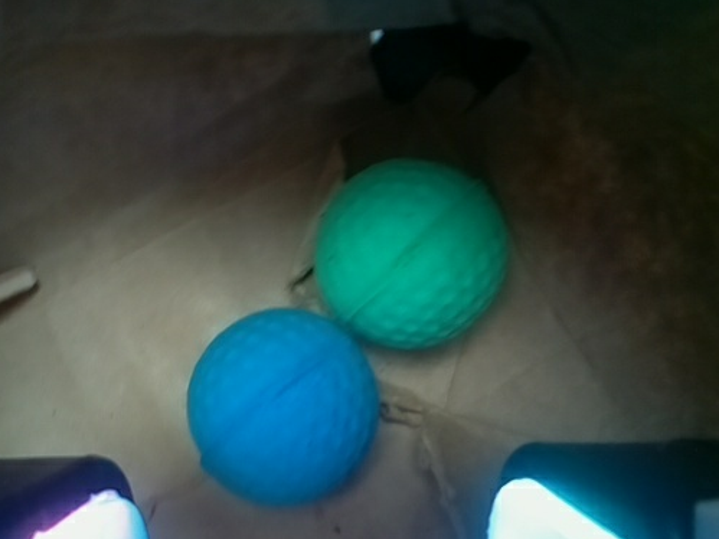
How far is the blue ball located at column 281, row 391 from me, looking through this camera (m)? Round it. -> 0.09 metres
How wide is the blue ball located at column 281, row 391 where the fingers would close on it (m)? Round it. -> 0.04 metres
